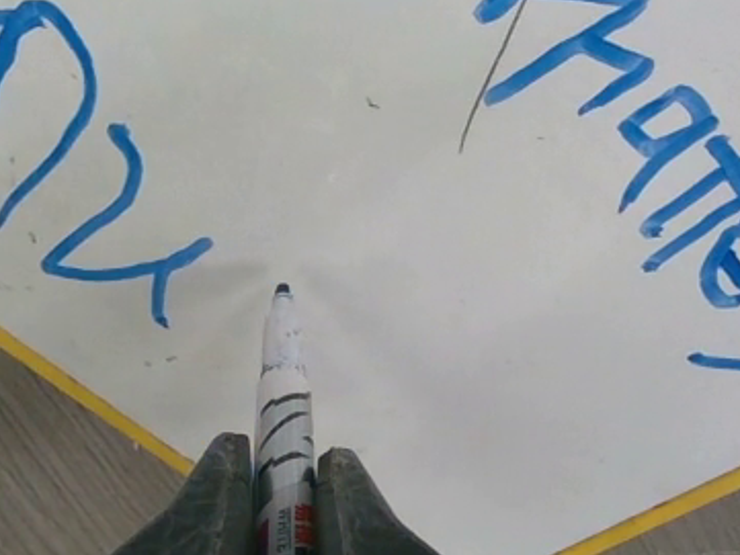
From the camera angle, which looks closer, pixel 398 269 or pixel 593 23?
pixel 593 23

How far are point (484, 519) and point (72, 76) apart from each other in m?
0.150

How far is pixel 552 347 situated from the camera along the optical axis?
0.650ft

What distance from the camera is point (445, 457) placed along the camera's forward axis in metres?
0.224

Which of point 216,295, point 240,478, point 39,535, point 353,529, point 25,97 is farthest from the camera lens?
point 39,535

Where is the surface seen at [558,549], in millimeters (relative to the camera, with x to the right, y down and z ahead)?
(51, 74, 238)

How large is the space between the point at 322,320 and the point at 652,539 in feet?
0.694

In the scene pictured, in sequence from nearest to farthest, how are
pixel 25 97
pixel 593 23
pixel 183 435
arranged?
pixel 593 23
pixel 25 97
pixel 183 435

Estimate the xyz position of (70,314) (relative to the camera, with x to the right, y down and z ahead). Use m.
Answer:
(-0.075, 0.009, 0.217)

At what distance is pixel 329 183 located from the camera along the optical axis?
0.602 feet

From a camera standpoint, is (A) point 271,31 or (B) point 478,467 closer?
(A) point 271,31

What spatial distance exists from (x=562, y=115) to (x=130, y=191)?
0.299ft

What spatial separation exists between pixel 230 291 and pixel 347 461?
82 mm

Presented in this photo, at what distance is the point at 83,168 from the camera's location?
0.625ft

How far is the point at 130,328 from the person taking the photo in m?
0.216

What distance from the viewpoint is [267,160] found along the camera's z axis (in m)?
0.183

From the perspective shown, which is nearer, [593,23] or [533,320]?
[593,23]

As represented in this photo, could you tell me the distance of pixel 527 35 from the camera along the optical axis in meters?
0.160

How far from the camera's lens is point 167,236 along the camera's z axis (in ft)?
0.650

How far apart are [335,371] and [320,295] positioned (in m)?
0.023

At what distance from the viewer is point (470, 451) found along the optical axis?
0.221m

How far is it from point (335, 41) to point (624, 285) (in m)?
0.076

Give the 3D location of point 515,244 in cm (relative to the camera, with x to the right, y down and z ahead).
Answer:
(2.9, -0.6, 18.5)
